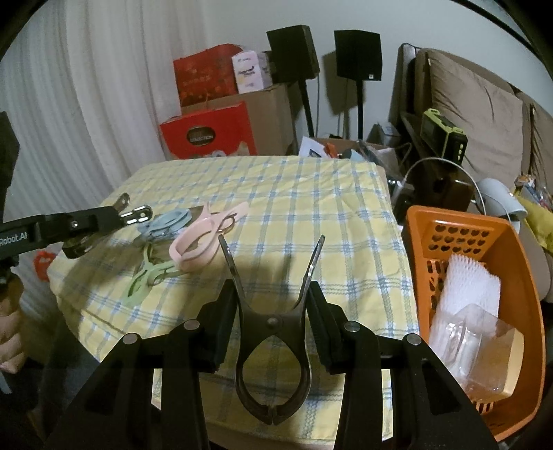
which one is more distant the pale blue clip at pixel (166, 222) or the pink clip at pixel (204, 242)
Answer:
the pale blue clip
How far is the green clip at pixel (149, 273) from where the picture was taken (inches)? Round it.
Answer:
It's 8 in away.
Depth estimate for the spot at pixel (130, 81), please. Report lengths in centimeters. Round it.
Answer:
Its depth is about 42 cm.
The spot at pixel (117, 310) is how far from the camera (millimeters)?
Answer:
That's 175 mm.
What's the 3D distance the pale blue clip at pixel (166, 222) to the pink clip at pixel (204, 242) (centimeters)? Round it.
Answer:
Approximately 9 cm.
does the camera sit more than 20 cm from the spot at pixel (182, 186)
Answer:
yes
